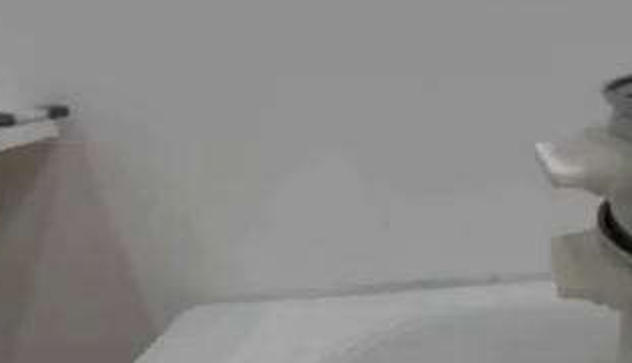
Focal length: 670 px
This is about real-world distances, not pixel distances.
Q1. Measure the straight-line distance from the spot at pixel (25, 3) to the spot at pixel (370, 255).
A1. ~41cm.

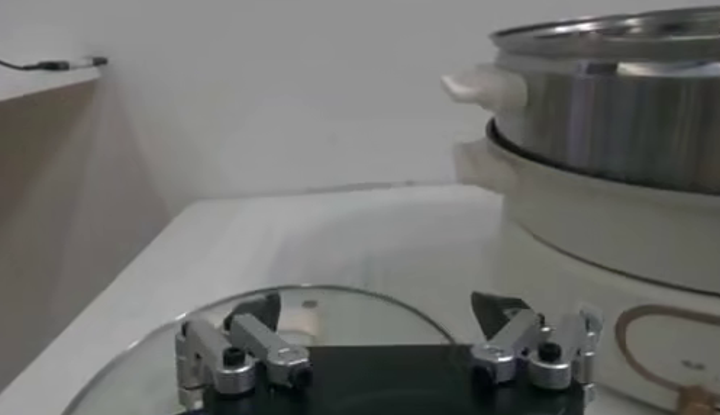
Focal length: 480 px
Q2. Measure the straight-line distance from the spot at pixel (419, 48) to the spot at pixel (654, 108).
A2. ~44cm.

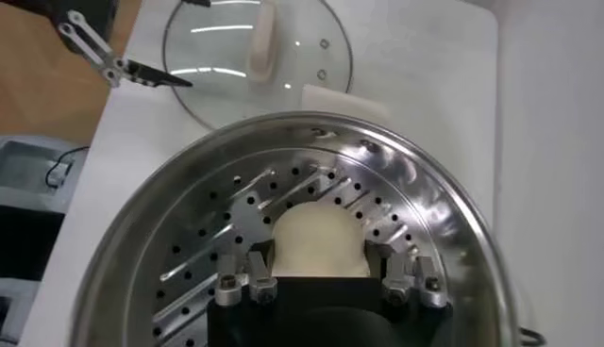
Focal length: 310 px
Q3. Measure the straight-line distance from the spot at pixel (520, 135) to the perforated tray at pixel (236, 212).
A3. ~45cm.

